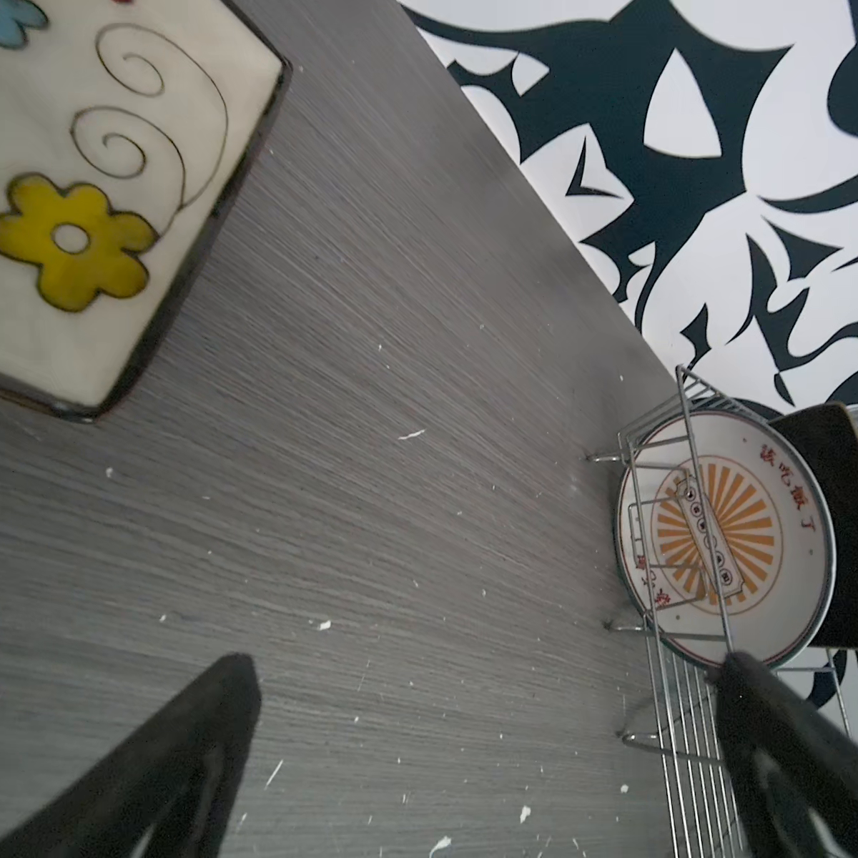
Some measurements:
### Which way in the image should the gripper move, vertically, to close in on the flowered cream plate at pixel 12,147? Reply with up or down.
up

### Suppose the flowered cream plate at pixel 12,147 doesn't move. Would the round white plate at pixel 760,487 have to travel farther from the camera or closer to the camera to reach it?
closer

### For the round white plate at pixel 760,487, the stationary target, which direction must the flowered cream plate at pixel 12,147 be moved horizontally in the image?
right

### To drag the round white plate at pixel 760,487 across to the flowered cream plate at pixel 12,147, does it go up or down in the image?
up

